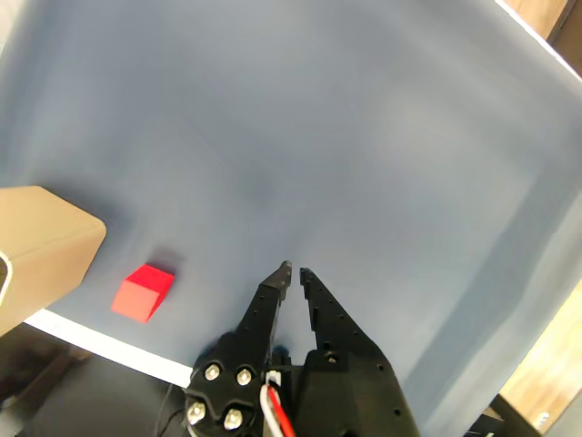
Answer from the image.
- Determine whether the container located at (45, 245) is positioned farther from the camera than the red cube located at (144, 293).
- no
- From the camera's point of view, is the point at (471, 175) more than 100 millimeters away?
- yes
- From this vantage point, how far off is the point at (214, 374) in mm?
- Its depth is about 77 millimeters.
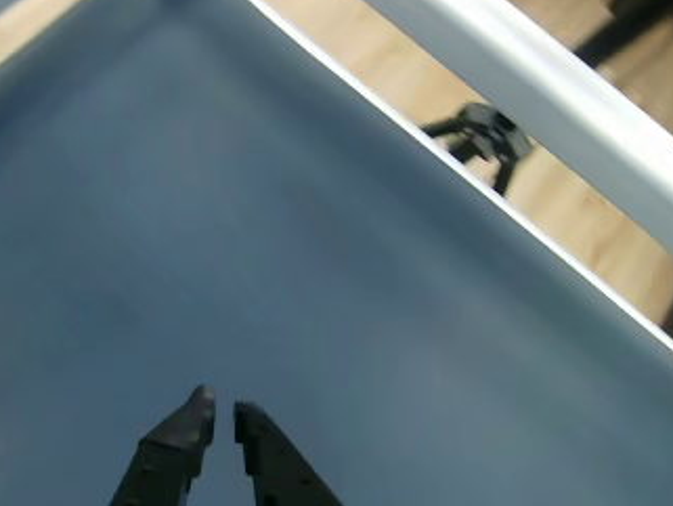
- Determine whether the point at (139, 166) is positioned farther from the camera than the point at (533, 395).
- no
- From the camera's point of view, is the point at (468, 324) more than 630 millimeters away?
- no
- From this vantage point, how far off is the point at (363, 276) in mm?
- Its depth is about 337 millimeters.
